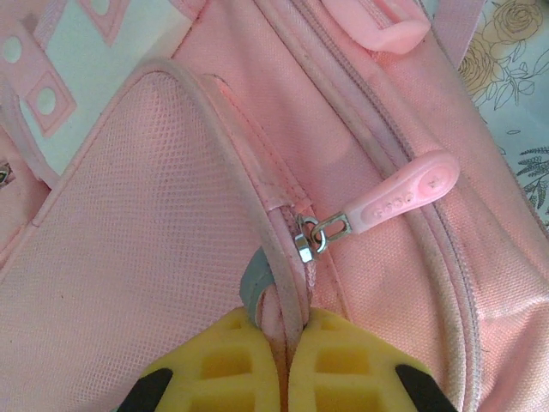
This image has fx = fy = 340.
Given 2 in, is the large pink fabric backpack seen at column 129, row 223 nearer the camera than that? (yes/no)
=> No
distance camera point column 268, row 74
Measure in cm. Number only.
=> 10.6
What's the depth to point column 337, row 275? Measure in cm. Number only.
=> 9.1
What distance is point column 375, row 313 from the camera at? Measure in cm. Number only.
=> 9.1
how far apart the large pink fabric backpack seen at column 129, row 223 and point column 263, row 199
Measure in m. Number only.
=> 0.058
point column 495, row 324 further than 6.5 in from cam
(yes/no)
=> No
